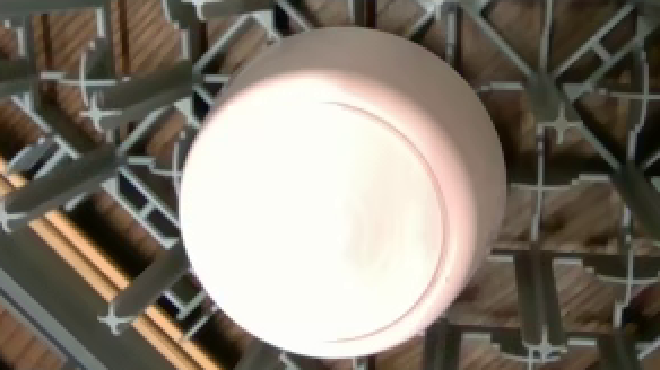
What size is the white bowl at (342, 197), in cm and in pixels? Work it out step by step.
Real size: about 11.3 cm
Edges: (253, 334), (428, 55)
Size in pixels = sqrt((428 - 253)^2 + (334 - 55)^2) = 329 px
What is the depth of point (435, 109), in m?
0.236
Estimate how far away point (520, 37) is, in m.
0.299
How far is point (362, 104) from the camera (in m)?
0.224
